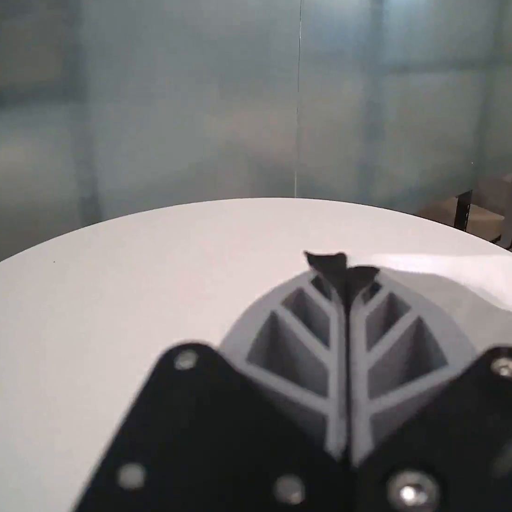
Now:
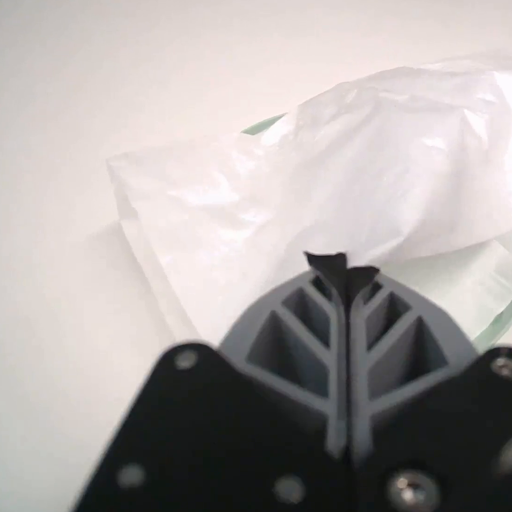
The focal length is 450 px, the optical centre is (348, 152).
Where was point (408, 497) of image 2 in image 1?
on the gripper
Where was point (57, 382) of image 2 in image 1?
out of view
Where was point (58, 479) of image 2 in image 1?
out of view
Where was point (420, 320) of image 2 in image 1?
on the gripper
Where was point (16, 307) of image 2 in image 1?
out of view
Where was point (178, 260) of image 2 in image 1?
out of view
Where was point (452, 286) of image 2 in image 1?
out of view
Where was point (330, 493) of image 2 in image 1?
on the gripper
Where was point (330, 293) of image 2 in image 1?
on the gripper
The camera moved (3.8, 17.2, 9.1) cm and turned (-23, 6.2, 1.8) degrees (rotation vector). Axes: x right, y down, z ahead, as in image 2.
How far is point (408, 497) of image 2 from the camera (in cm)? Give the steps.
Match in image 1: it moves with the camera, so can't triangulate
Depth by eye ≈ 5.3 cm
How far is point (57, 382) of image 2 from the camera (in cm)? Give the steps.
Match in image 1: out of view, so can't triangulate
Depth by eye ≈ 17.7 cm
